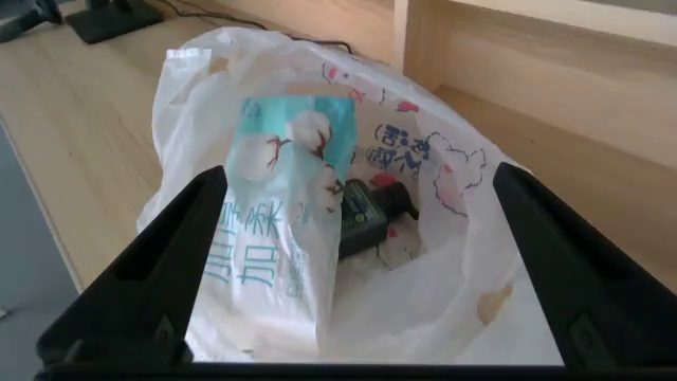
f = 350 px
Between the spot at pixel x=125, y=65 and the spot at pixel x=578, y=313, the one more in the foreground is the spot at pixel x=578, y=313.
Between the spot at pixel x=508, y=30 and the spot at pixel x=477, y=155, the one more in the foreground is the spot at pixel x=477, y=155.
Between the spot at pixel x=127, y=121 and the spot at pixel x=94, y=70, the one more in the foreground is the spot at pixel x=127, y=121.
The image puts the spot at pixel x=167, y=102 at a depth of 10.7 in.
